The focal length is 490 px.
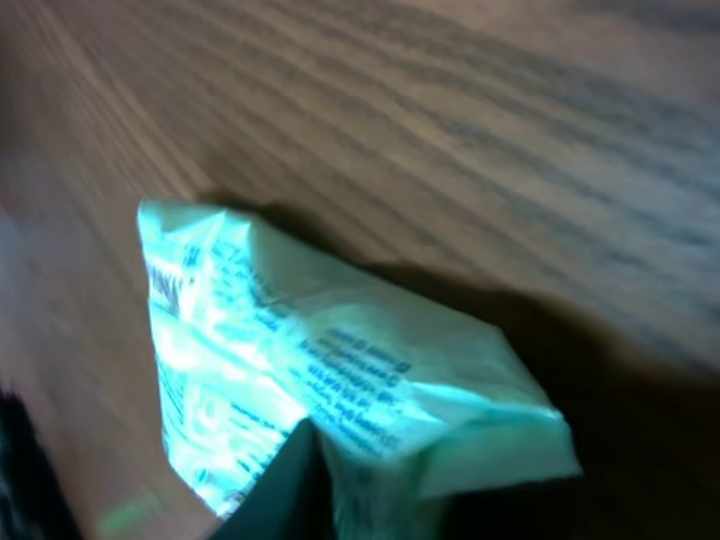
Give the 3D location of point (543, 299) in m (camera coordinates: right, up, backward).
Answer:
(0.030, -0.005, -0.077)

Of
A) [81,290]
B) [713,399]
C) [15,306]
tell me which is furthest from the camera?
[15,306]

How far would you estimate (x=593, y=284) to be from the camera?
7.1 cm

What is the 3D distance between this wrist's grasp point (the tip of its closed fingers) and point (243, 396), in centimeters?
3.5

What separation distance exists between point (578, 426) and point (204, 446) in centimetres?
9.1

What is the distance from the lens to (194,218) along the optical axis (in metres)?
0.124

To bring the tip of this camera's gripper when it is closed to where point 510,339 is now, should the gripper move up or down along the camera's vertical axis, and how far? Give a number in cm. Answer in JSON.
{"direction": "up", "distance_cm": 2.2}

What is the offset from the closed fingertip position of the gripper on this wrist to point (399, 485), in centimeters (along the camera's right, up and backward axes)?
(0.0, 0.1, 1.9)

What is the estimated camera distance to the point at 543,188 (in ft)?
0.242

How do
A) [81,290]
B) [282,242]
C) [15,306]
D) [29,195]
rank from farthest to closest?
1. [15,306]
2. [29,195]
3. [81,290]
4. [282,242]

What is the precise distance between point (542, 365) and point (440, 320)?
0.019 m

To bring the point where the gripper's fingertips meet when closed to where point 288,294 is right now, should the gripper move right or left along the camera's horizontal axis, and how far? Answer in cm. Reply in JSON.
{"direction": "left", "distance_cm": 2.0}

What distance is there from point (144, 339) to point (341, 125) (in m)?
0.143

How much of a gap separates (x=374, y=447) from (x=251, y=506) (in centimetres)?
2.2

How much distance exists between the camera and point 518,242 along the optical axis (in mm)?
79

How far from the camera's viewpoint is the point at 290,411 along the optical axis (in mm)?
98

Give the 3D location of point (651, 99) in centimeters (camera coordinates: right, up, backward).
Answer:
(3.8, 2.2, -6.1)

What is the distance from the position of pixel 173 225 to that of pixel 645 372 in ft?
0.360

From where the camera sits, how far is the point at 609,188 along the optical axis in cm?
6.7

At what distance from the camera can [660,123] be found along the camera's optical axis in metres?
0.061

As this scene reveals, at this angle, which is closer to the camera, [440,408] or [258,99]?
[440,408]

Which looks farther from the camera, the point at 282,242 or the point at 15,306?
the point at 15,306

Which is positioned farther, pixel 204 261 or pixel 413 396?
pixel 204 261

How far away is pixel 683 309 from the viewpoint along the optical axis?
6.3 cm

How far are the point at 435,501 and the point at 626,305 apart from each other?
39mm

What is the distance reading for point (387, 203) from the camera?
9.7 centimetres

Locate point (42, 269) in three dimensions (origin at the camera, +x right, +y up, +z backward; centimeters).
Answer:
(-18.6, 0.1, -29.6)
